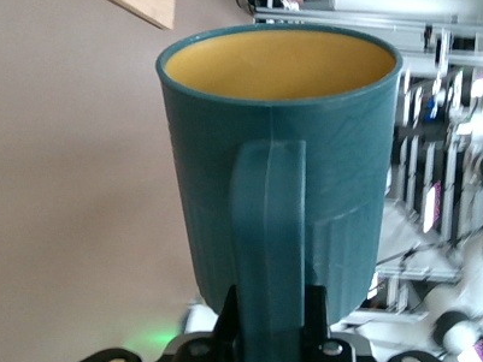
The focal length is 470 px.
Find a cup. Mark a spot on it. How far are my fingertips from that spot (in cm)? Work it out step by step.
Where the fingertips would meet: pixel (276, 311), depth ≈ 16.4 cm
Cup: pixel (282, 111), depth ≈ 11.5 cm
Forward = object depth − fingertip depth = 11.5 − 16.4 = -4.9 cm
Right of the fingertips ≈ 0.5 cm
Down from the fingertips ≈ -6.8 cm
Distance = √(forward² + right² + down²) = √((-4.9)² + 0.5² + (-6.8)²) = 8.4 cm
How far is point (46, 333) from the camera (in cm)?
54.2
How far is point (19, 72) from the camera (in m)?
0.461
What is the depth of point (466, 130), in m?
0.976
